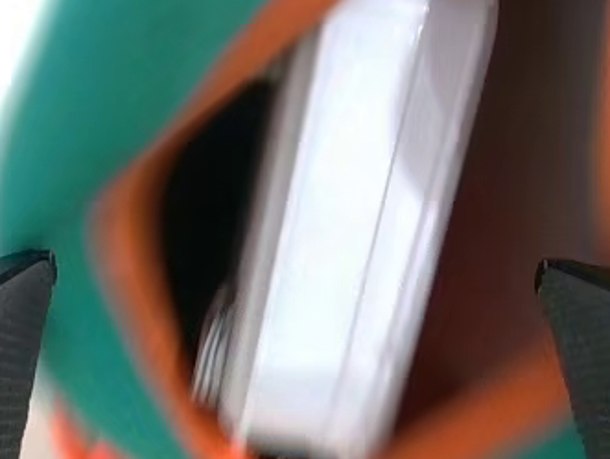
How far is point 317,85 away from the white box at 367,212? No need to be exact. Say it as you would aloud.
two centimetres
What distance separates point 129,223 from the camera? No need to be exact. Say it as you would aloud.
ten centimetres
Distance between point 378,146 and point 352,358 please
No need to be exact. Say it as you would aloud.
three centimetres
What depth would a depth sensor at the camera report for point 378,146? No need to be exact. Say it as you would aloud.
ten centimetres
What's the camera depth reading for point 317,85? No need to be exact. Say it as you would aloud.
nine centimetres
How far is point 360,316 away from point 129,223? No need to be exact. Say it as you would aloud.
three centimetres
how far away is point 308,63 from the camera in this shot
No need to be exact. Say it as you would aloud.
nine centimetres
